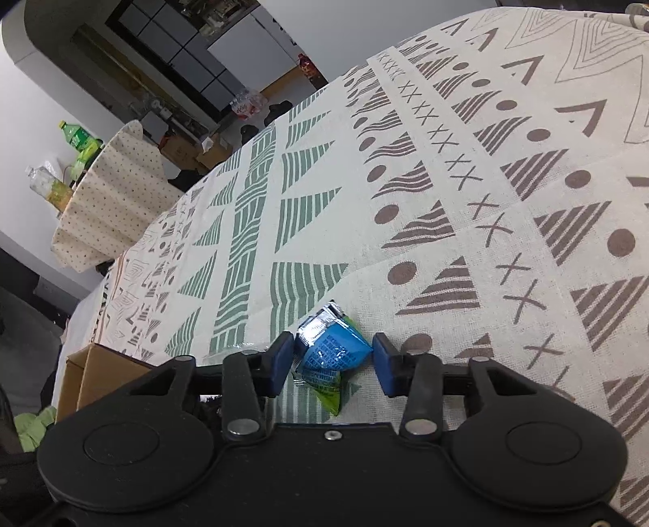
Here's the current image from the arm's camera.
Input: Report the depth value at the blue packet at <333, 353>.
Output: ~14.5 centimeters
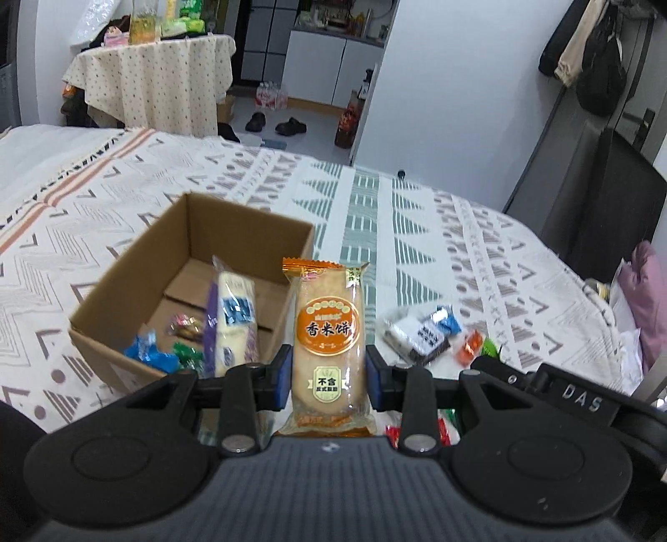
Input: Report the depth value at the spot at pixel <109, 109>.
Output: ~64.7 centimeters
